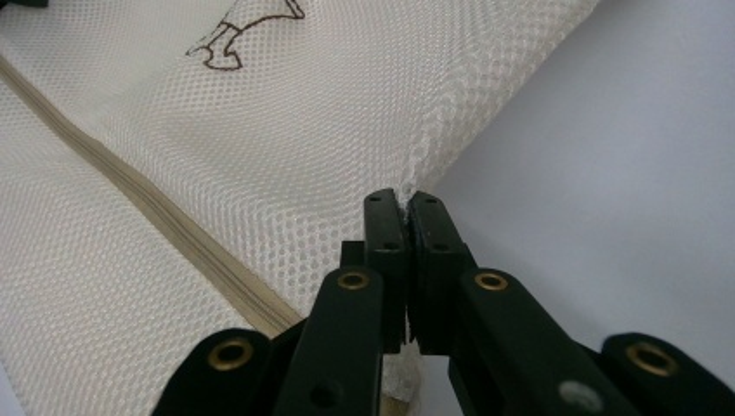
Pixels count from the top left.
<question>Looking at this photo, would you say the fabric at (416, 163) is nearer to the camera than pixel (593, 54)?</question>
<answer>Yep</answer>
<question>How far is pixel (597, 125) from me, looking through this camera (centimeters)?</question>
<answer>16.0</answer>
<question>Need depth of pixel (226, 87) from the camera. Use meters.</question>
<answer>0.218</answer>
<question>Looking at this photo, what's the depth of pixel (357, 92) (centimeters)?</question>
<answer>19.4</answer>
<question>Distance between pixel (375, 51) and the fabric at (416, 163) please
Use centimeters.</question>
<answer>10.6</answer>
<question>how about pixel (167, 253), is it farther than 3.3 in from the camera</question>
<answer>Yep</answer>
